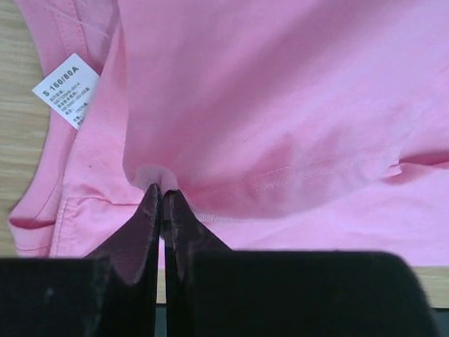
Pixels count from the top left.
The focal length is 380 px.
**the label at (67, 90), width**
3.0 centimetres

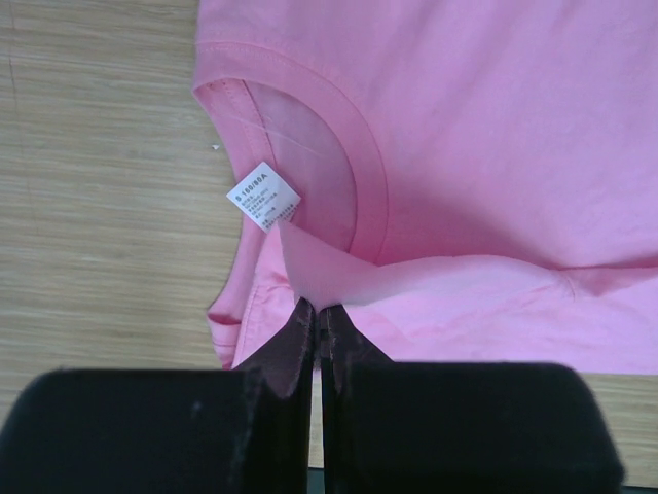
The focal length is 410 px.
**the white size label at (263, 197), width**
3.3 centimetres

